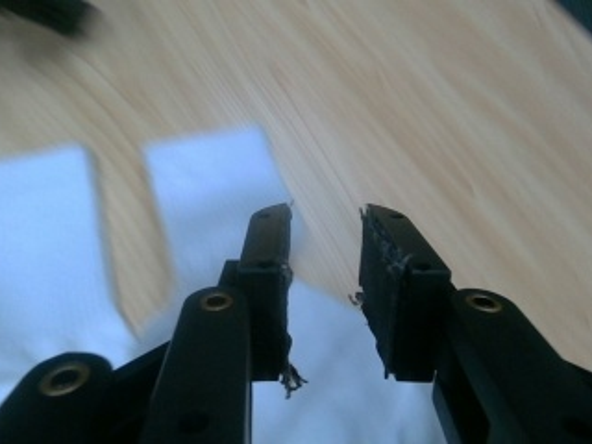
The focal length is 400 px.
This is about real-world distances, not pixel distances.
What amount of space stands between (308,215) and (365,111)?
8.6cm

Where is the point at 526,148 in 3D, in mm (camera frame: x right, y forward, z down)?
(157, 277, -50)

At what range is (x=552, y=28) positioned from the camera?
329 millimetres

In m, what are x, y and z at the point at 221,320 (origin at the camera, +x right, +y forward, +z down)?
(-0.013, 0.068, 0.017)

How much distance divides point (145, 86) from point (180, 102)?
24mm

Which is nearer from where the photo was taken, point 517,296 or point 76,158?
point 76,158

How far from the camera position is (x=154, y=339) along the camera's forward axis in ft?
0.63

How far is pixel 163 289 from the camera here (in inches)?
7.91

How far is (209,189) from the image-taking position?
0.738ft

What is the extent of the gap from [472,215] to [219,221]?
15.4 centimetres

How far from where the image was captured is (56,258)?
19.3cm

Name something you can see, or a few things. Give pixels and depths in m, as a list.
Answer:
- white sock cloth (204, 182): 0.226 m

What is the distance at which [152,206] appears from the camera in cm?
21.6

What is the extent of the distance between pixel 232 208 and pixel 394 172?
10.3 centimetres

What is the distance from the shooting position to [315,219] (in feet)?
0.75

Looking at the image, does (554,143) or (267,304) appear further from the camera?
(554,143)

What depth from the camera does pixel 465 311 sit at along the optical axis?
0.228ft

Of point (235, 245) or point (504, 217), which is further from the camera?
point (504, 217)
